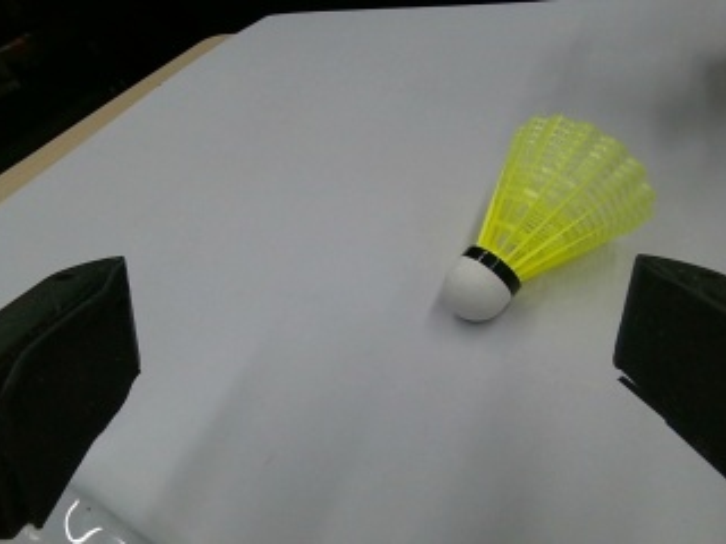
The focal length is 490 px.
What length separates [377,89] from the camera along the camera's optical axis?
378 mm

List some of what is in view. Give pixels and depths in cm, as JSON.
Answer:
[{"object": "shuttlecock", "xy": [547, 214], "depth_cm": 19.1}]

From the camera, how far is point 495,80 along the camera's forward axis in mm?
360

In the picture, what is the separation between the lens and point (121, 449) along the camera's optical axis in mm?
181

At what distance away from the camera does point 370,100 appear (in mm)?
367

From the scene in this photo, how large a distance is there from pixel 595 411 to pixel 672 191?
136 mm

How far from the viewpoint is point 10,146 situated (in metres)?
0.975

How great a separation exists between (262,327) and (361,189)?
10.8cm

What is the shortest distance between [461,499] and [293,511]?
0.175 ft

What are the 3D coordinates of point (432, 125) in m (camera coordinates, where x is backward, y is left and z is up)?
(-0.325, -0.045, 0.096)

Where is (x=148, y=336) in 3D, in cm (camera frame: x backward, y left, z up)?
(-22.2, 9.9, -3.0)

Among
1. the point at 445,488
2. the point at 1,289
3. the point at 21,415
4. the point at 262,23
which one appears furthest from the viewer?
the point at 262,23

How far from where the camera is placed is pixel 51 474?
65 millimetres

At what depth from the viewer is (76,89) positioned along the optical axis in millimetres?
1161

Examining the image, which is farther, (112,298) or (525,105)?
(525,105)

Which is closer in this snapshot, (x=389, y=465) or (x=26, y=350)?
(x=26, y=350)

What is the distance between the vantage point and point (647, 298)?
68 mm

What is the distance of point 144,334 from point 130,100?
368mm
